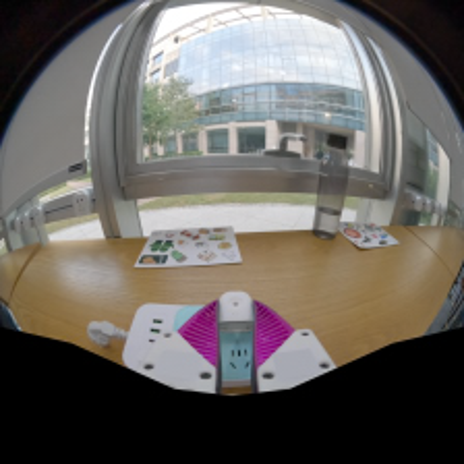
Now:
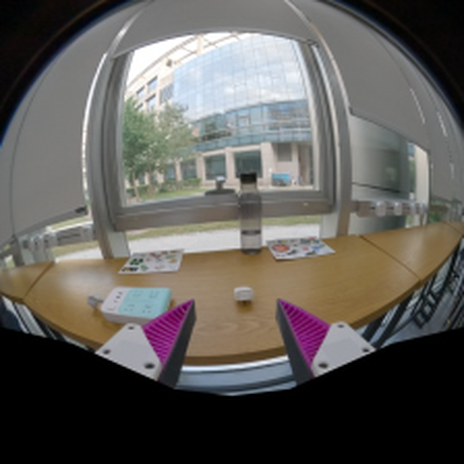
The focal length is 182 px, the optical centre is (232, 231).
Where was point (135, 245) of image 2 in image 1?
[150, 219]
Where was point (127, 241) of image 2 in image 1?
[139, 212]
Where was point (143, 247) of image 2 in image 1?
[162, 222]
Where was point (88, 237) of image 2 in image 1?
[83, 208]
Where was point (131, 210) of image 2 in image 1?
[153, 167]
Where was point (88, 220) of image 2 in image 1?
[86, 185]
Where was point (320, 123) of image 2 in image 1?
[381, 106]
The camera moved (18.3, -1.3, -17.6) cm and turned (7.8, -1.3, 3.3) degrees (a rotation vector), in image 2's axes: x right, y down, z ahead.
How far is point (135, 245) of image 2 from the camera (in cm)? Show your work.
In image 1: (150, 219)
Lens distortion: too large to triangulate
Depth ~ 74.8 cm
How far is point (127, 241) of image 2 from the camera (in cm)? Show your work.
In image 1: (139, 212)
Lens distortion: too large to triangulate
Depth ~ 73.3 cm
